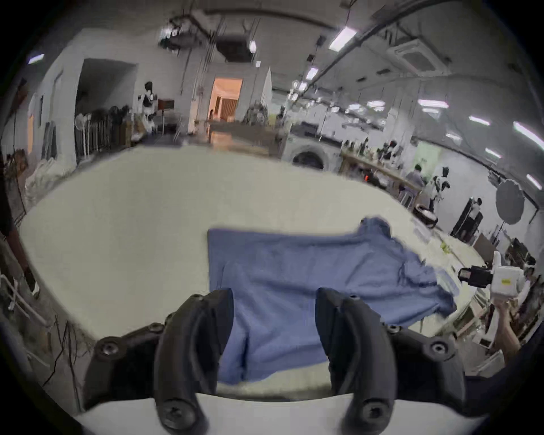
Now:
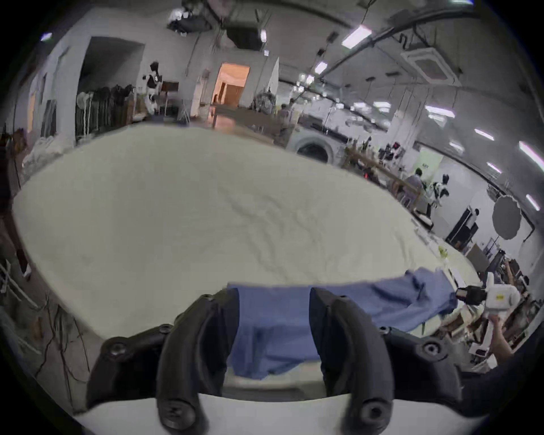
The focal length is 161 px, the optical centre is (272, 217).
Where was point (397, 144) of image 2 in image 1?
[394, 142]
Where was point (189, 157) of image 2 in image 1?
[182, 179]
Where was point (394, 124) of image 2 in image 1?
[389, 122]
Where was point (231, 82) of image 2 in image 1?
[225, 96]
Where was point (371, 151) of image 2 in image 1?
[369, 152]
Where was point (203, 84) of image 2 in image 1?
[198, 100]
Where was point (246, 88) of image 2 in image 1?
[240, 101]
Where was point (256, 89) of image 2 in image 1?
[250, 101]
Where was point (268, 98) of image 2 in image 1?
[259, 110]
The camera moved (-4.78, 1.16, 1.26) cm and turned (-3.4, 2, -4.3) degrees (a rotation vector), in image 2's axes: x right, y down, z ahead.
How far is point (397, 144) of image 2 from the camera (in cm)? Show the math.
In image 1: (394, 142)
Lens distortion: too large to triangulate
Estimated depth ~ 334.6 cm
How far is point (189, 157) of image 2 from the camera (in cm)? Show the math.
In image 1: (182, 179)
Lens distortion: too large to triangulate
Estimated depth ~ 47.0 cm
